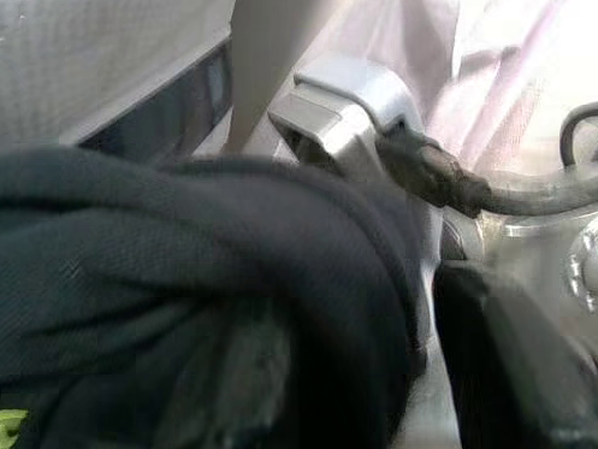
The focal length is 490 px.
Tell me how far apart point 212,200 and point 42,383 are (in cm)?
4.4

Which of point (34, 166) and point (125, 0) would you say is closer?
point (34, 166)

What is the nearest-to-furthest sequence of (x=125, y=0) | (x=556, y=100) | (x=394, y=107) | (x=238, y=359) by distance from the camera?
1. (x=238, y=359)
2. (x=394, y=107)
3. (x=125, y=0)
4. (x=556, y=100)

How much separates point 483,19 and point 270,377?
33.3 cm

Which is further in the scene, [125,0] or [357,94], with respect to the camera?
[125,0]

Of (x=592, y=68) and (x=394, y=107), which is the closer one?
(x=394, y=107)

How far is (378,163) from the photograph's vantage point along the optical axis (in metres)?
0.12

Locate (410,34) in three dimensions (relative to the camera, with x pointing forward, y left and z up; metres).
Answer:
(0.366, -0.086, 0.146)

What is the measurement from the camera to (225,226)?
7.2 centimetres

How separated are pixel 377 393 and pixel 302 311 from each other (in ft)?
0.06

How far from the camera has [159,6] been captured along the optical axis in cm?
26.8

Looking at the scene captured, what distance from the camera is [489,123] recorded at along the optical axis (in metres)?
0.34

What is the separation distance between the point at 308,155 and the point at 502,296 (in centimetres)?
6.2

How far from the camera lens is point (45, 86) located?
0.23 meters

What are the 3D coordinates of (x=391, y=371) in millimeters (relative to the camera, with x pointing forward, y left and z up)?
(81, -15, -24)

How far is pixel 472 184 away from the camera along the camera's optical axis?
99 mm

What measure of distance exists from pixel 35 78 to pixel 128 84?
96 mm

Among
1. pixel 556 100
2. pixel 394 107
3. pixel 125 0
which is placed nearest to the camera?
pixel 394 107

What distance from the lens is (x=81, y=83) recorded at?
25.4 cm

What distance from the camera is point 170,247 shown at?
7.5cm

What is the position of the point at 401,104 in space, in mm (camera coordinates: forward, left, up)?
(121, -26, 30)

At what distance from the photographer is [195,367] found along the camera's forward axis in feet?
0.22

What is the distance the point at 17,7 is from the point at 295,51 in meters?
0.35
